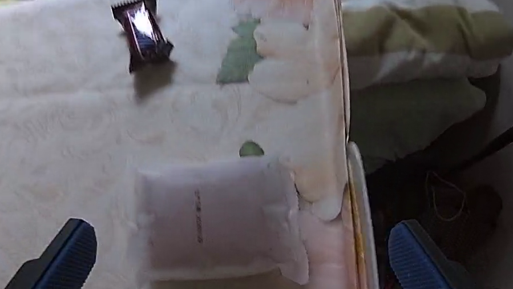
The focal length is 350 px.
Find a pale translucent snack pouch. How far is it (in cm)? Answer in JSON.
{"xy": [215, 225], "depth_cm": 17.4}
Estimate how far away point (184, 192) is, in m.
0.18
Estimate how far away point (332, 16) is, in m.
0.26
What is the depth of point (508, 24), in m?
0.38
